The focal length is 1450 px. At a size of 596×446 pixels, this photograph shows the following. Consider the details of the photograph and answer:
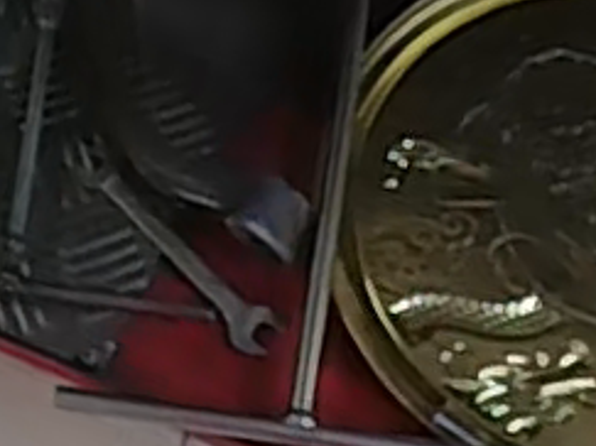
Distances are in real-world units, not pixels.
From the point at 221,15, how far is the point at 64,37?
0.254 feet

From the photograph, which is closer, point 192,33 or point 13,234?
point 13,234

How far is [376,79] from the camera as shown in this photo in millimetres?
671

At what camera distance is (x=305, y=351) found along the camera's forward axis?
60.3 centimetres

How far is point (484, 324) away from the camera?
0.629 metres

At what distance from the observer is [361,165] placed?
2.132 ft

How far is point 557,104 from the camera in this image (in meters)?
0.673

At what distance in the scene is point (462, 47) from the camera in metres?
0.683

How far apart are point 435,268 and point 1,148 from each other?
0.663 feet

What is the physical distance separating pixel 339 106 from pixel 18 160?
147 mm

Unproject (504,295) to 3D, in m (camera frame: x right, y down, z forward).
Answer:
(0.088, 0.031, 0.635)

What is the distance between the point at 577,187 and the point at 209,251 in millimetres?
166

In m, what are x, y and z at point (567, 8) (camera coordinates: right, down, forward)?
(0.128, -0.102, 0.697)

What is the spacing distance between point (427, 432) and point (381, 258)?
0.079m

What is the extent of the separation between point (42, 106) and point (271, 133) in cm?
10.6

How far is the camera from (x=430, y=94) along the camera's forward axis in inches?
26.42

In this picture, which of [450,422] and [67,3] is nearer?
[450,422]

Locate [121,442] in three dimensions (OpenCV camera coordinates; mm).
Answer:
(-113, 140, 925)

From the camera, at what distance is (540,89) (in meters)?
0.676

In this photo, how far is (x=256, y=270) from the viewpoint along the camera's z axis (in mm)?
639
